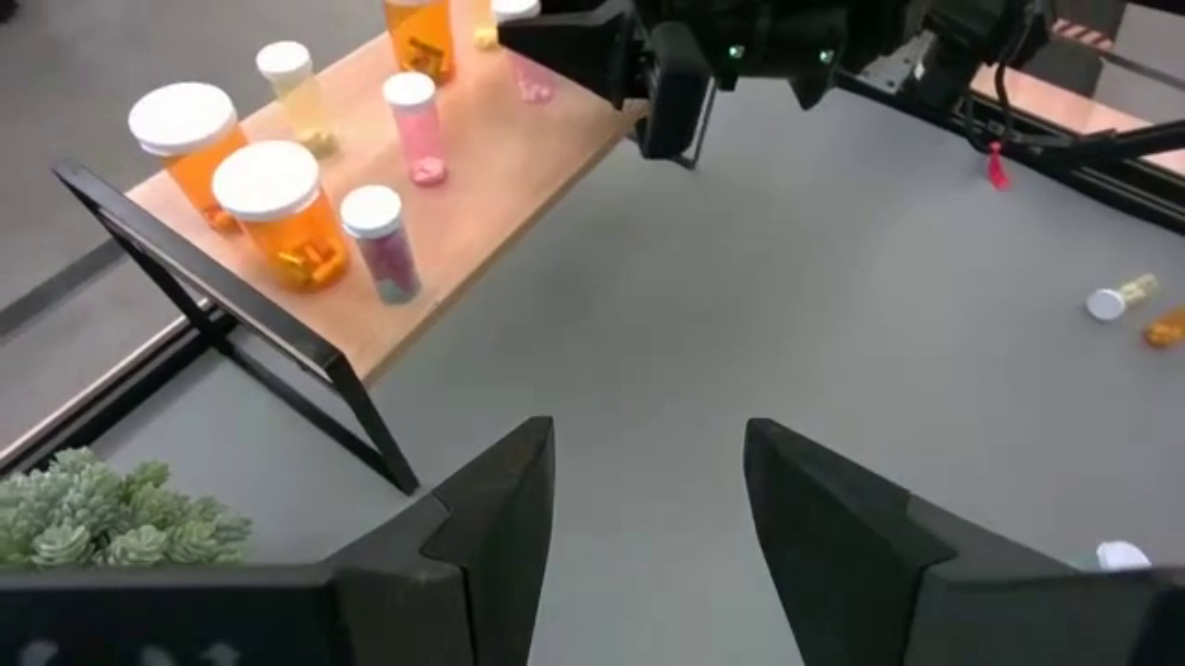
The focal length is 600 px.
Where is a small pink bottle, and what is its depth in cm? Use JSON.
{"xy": [410, 89], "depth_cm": 31.3}
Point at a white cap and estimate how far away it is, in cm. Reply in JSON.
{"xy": [182, 117], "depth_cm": 28.6}
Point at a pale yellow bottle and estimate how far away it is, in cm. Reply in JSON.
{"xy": [282, 58], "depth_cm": 31.9}
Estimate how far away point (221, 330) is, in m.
0.455
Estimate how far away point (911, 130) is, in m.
0.640
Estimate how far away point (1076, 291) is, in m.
0.541
